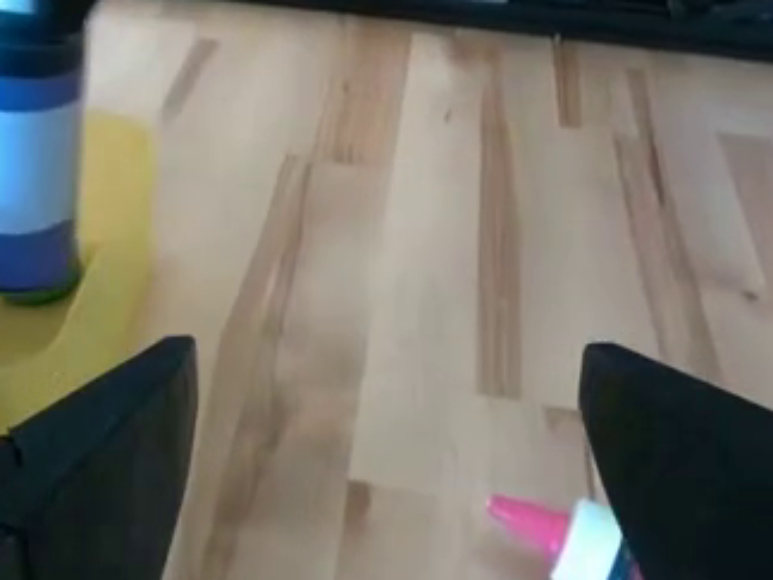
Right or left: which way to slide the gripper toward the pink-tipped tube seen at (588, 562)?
I'd say right.
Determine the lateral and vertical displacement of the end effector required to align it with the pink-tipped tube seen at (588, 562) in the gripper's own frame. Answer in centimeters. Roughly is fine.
The sideways and vertical offset from the gripper's axis to the pink-tipped tube seen at (588, 562) is 7 centimeters to the right and 11 centimeters down.
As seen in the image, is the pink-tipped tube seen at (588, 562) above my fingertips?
No.
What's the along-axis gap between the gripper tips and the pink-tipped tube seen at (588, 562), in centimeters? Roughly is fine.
The pink-tipped tube seen at (588, 562) is 9 centimeters ahead.
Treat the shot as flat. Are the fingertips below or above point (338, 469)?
In the shot, the fingertips are above point (338, 469).
